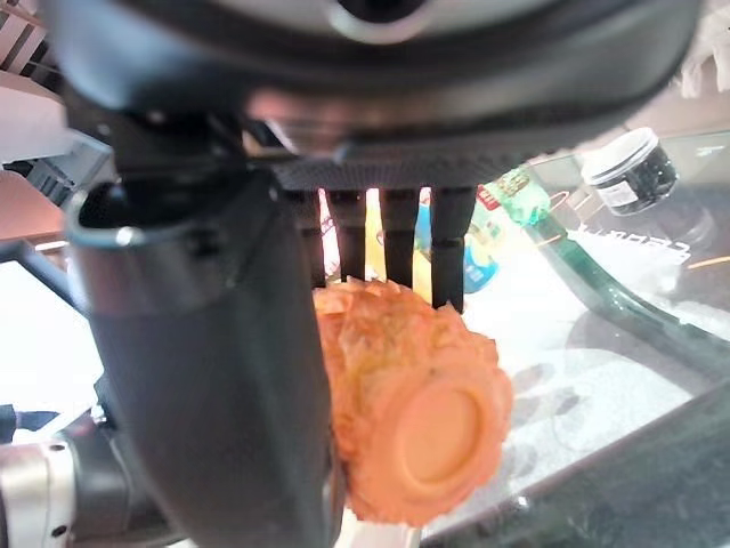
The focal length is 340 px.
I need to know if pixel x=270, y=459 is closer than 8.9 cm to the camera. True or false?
True.
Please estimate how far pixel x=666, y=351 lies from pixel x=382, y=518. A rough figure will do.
27 cm.
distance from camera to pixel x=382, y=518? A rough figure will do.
9 cm.
